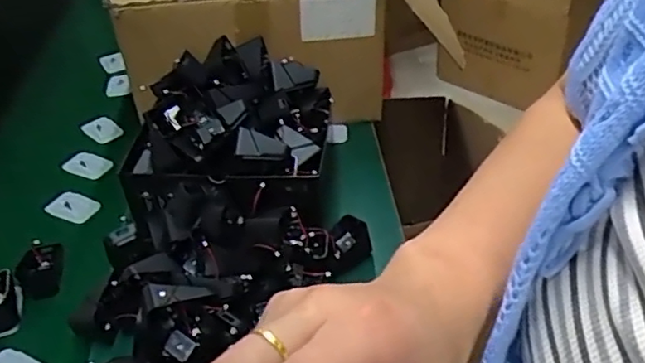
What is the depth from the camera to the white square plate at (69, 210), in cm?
80.0
